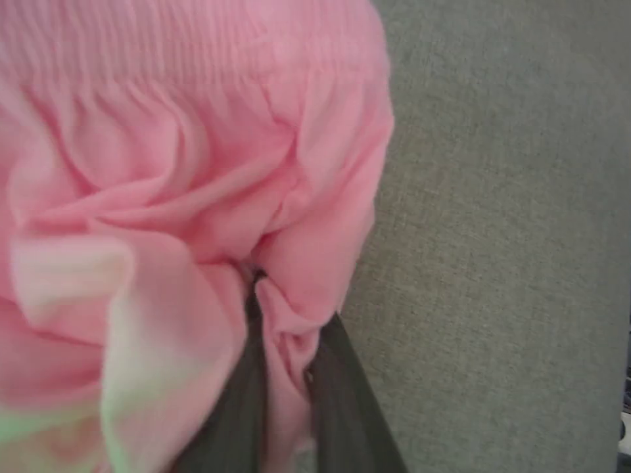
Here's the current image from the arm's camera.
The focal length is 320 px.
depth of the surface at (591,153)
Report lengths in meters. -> 0.153
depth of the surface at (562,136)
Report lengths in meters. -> 0.151
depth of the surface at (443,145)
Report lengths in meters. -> 0.136
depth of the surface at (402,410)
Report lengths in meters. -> 0.109
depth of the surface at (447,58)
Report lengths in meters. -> 0.148
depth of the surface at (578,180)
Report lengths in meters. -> 0.148
